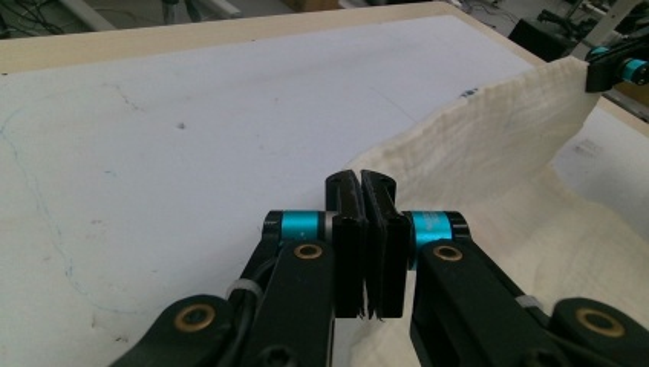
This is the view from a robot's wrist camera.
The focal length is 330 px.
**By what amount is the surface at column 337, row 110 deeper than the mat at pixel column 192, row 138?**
6.6 cm.

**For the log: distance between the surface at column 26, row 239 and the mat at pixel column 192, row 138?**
10.7 cm.

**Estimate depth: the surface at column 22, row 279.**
15.2 cm.

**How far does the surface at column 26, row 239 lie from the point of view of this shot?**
16.3 cm.

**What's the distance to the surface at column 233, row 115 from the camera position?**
26.0 cm.

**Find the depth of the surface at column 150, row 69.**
27.0 cm.

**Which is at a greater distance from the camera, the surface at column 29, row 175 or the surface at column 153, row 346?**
The surface at column 29, row 175.

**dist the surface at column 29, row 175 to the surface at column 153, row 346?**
19.6 cm.

